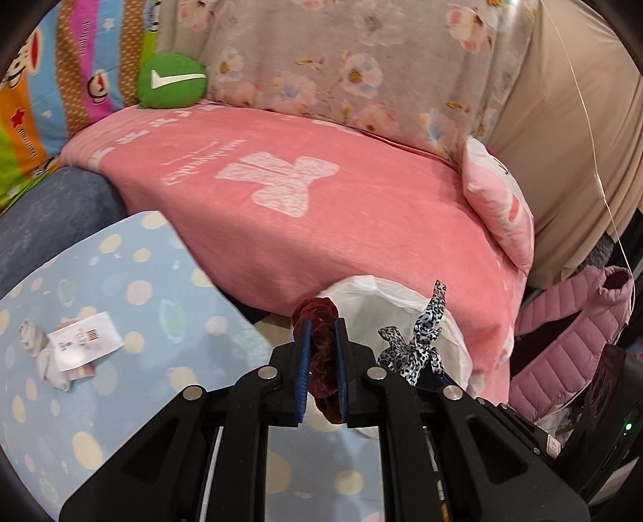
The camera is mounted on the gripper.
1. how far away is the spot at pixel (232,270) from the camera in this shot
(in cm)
49
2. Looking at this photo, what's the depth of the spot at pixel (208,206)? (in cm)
42
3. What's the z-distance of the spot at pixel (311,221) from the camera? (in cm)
43
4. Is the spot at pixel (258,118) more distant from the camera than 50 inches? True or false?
false
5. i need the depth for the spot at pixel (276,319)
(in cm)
58
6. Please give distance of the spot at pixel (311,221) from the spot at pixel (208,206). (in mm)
195
